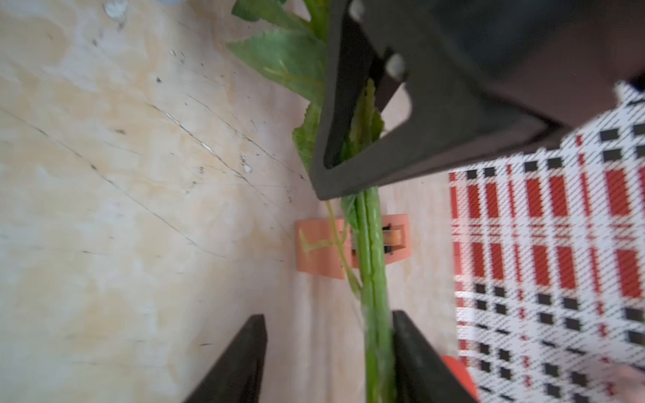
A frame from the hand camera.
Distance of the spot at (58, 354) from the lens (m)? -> 0.128 m
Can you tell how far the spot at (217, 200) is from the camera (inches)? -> 7.4 in
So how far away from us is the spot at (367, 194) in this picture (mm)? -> 99 mm
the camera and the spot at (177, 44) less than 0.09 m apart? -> no
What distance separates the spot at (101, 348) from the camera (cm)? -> 13.9 cm
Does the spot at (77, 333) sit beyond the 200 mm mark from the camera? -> no
